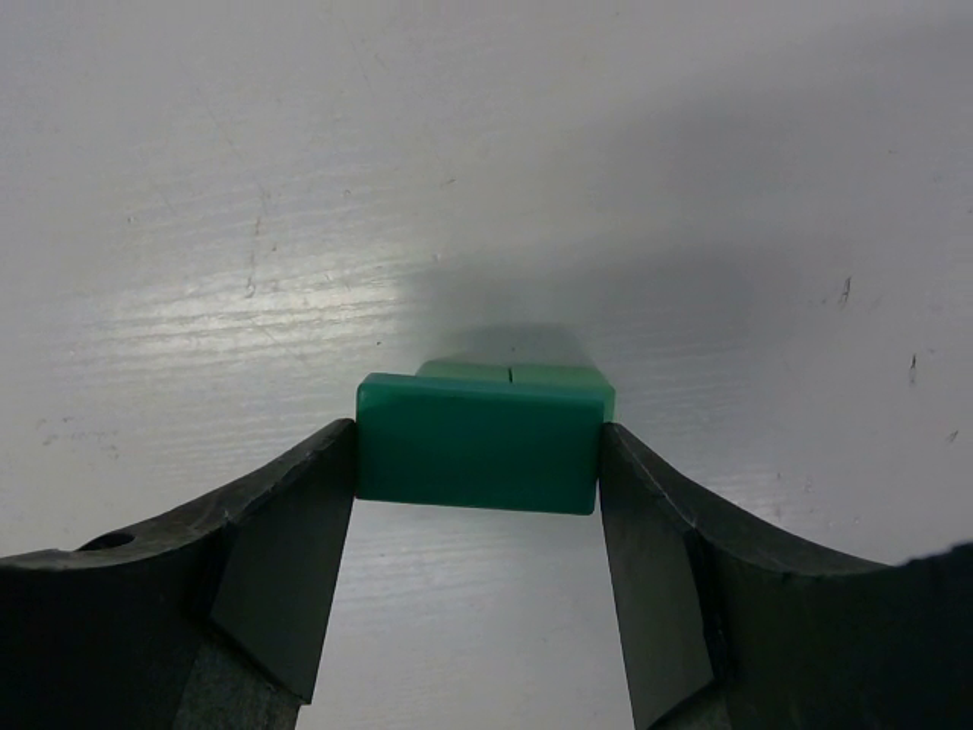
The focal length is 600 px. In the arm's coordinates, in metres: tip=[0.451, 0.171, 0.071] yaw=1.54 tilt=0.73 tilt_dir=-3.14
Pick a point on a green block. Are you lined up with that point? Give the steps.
Green block: at (450, 441)
Spot straight below the gripper: (476, 437)
Gap right in the image ≈ -0.006 m
Gap up in the image ≈ 0.000 m
Image right, in the arm's axes = (cos(yaw), sin(yaw)) = (cos(1.54), sin(1.54)) = (0.031, 1.000)
Image up, in the arm's axes = (-sin(yaw), cos(yaw)) = (-1.000, 0.031)
Move = gap right × image right + gap up × image up = -0.006 × (0.031, 1.000) + 0.000 × (-1.000, 0.031) = (0.000, -0.006) m
Target = tip + move = (0.451, 0.171) + (0.000, -0.006) = (0.451, 0.165) m
Distance to move = √(0.000² + (-0.006)²) = 0.006 m
Lined up (within 0.02 m)? 0.006 < 0.02, so yes
